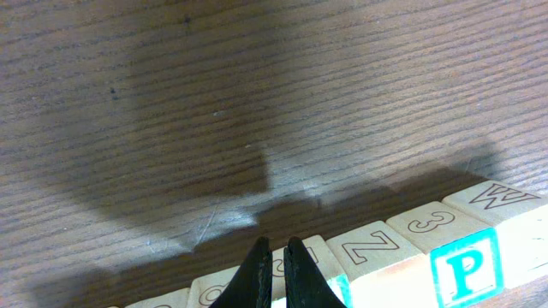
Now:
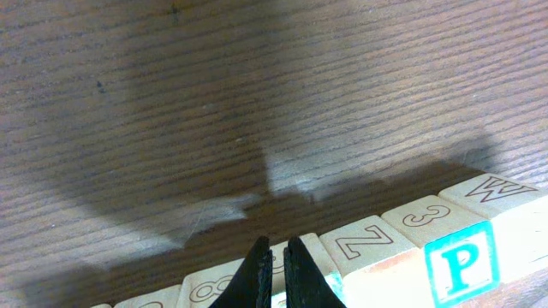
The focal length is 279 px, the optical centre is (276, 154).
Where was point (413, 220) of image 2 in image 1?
[418, 226]
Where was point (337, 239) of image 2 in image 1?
[344, 245]
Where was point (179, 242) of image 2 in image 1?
[188, 246]
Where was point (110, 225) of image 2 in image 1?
[121, 229]
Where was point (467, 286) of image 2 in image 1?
[472, 291]
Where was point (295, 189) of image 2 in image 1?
[303, 194]
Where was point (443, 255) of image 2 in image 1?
[448, 261]
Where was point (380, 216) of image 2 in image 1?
[385, 221]
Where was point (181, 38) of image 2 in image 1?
[193, 47]
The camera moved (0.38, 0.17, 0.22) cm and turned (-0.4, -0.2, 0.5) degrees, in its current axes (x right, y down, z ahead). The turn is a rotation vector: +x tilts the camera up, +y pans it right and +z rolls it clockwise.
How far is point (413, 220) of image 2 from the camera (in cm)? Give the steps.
Match in image 1: (418, 226)
Lens distortion: small
Corrected for the turn = (418, 226) rotated by (0.4, 0.2, -0.5) degrees = (420, 223)
Parallax in x = 420 - 413 = 7 px, too small to triangulate
Depth ~ 11.4 cm
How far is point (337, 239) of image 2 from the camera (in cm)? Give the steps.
Match in image 1: (344, 245)
Lens distortion: small
Corrected for the turn = (344, 245) rotated by (0.4, 0.2, -0.5) degrees = (346, 242)
Parallax in x = 346 - 337 = 9 px, too small to triangulate
Depth ~ 11.5 cm
